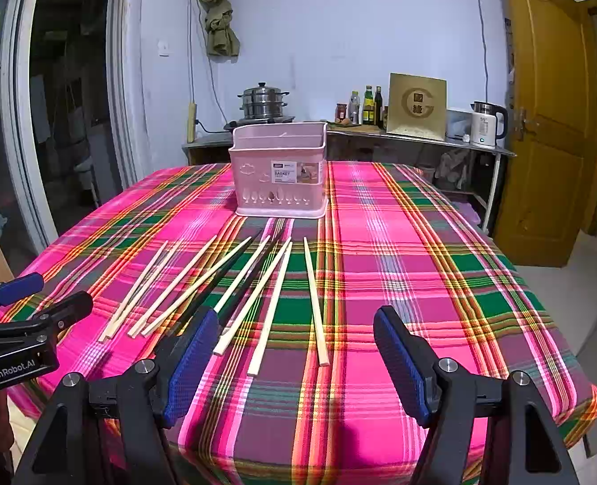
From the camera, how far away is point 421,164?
5.120 feet

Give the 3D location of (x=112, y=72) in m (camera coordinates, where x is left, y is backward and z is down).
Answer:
(0.965, -0.969, -0.883)

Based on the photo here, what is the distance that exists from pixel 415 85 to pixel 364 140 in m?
0.54

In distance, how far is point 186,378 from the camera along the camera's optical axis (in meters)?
0.07

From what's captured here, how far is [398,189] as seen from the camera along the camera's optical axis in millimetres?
538

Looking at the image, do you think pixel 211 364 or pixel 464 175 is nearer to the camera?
pixel 211 364

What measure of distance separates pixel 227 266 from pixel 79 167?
273.2 cm

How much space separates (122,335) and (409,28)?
6.394 ft

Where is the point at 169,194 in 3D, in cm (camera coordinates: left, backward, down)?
(28.8, -55.9, -10.6)

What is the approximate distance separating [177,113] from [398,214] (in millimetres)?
1389

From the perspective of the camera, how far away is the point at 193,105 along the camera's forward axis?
1.36m

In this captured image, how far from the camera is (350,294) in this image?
265 mm

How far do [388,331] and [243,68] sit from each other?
1969mm

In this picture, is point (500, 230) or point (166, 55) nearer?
point (166, 55)

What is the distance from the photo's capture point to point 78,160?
227.9cm

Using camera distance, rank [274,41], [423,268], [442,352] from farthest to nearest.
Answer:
[274,41] > [423,268] > [442,352]

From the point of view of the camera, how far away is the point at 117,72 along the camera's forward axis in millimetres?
957

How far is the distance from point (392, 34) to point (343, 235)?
1.66 metres

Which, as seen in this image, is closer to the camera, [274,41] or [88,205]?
[274,41]

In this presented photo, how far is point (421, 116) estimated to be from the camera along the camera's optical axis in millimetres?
1124

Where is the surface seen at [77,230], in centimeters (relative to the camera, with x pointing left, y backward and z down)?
(44.9, -42.3, -2.3)

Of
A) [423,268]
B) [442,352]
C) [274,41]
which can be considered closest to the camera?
[442,352]

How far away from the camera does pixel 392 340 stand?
0.09m
